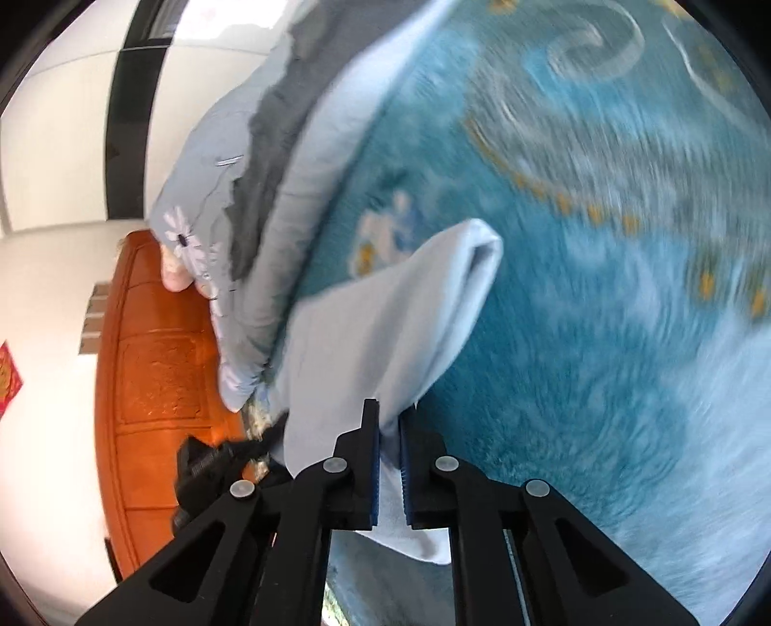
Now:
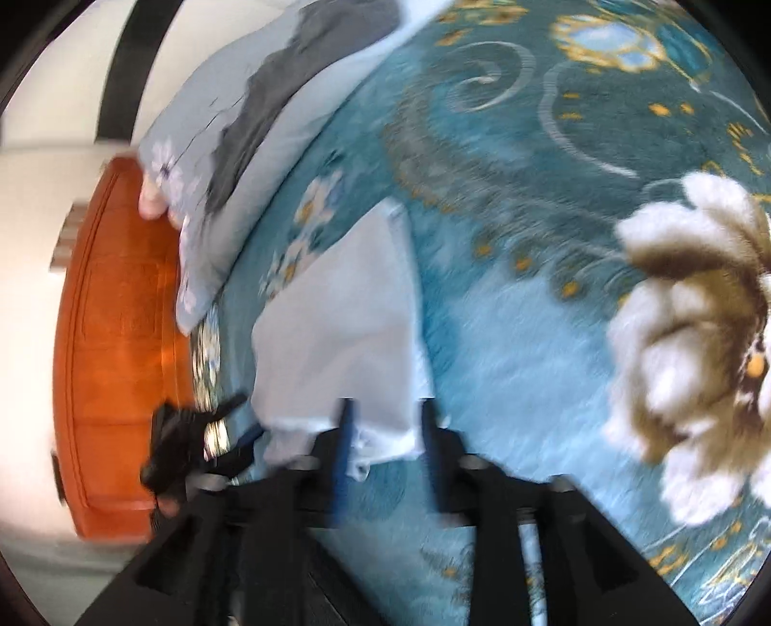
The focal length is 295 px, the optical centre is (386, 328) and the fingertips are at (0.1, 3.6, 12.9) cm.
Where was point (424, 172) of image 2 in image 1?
[564, 167]
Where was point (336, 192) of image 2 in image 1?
[409, 223]
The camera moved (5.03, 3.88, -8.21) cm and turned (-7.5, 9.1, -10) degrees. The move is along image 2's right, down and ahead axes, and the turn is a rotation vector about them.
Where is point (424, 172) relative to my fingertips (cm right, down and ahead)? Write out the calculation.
In image 1: (564, 167)
Lens distortion: too large to triangulate
Depth by eye ≈ 18.5 cm
Right of the camera ≈ 2.7 cm
Down from the camera ≈ -10.9 cm
From the fingertips = (right, down, depth) − fingertips = (2.7, -10.9, 18.5) − (0.1, 3.6, 12.9) = (2.6, -14.5, 5.6) cm
Is that point where the fingertips would close? no
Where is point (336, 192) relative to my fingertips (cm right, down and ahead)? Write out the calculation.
In image 1: (409, 223)
Lens distortion: too large to triangulate
Depth by eye ≈ 26.4 cm
Right of the camera ≈ -4.9 cm
Down from the camera ≈ -13.3 cm
From the fingertips = (right, down, depth) − fingertips = (-4.9, -13.3, 26.4) − (0.1, 3.6, 12.9) = (-5.0, -16.9, 13.5) cm
Is that point where the fingertips would close? no
